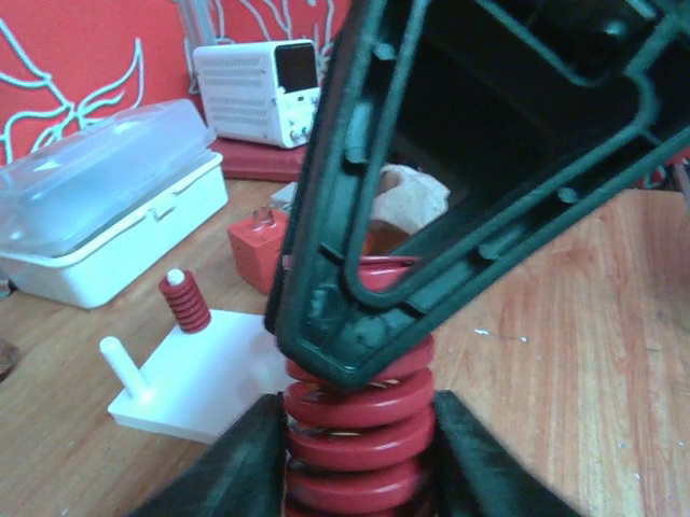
the white box at pixel (x=84, y=279) side relative to gripper (left/right): left
forward distance from fingertips along the tool axis to the white box at pixel (x=84, y=279): 11.8in
depth to the large spring at pixel (x=358, y=446): 2.9in
